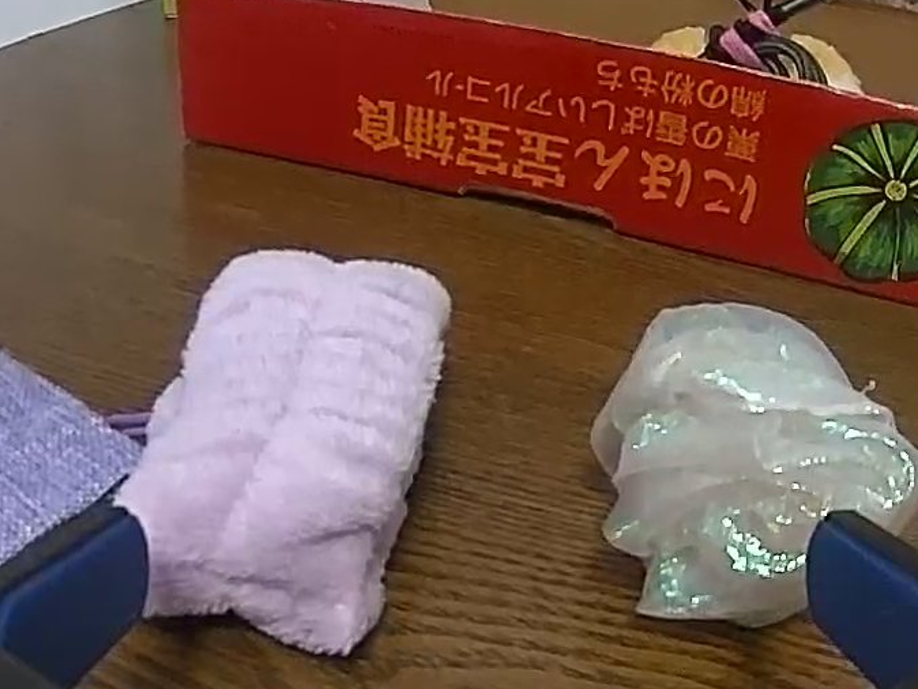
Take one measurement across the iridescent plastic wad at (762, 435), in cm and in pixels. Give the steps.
Physical size ≈ 5.4 cm
Edges: (619, 551), (843, 370)
Size in the image = √((843 − 619)² + (551 − 370)²) = 288 px
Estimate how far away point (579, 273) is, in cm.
33.5
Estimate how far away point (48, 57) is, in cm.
53.3
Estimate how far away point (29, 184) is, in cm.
36.7
